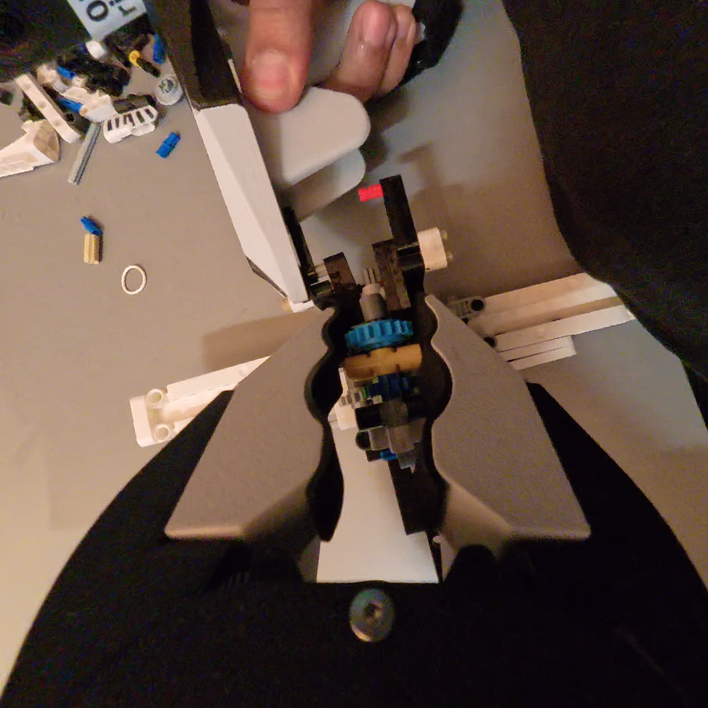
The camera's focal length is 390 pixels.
Say the depth of the spot at (327,536). (Unit: millimetres)

176 mm.

How far are the tan gear at pixel (383,361) and the blue gear at pixel (378,333) from each other? (Unit: millimetres)

9 mm.

Please estimate how far the red pin at pixel (369,193) lies from the white wedge at pixel (9,164). (Unit: millimetres)

261 mm.

Check whether the distance from the camera to the blue gear at pixel (378,333) exceeds 80 mm. Reply YES or NO.

YES.

How far does the spot at (166,546) lie from the point of view of this shot? (Unit: millimetres)

64 mm.

What's the difference between how far the spot at (62,169) is and how far the red pin at pixel (369,193) is from the camera? (Unit: millimetres)

115 mm.

From the camera's point of view, which is nearer: the tan gear at pixel (383,361) or the grey table at pixel (14,386)?

The tan gear.

between the white wedge at pixel (9,164) and the spot at (472,674) which is further from camera

The white wedge at pixel (9,164).

